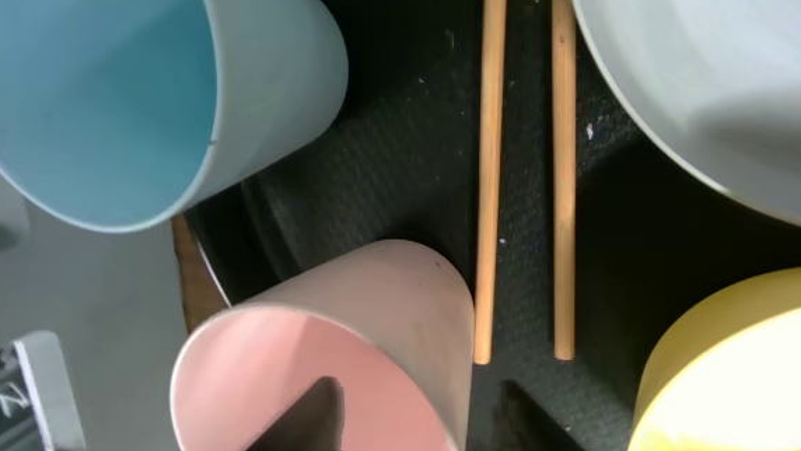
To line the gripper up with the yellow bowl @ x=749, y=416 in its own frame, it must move 0.051 m down.
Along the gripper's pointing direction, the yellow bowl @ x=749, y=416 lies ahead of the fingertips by 0.044 m.
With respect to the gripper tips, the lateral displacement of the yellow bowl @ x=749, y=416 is 0.115 m right.
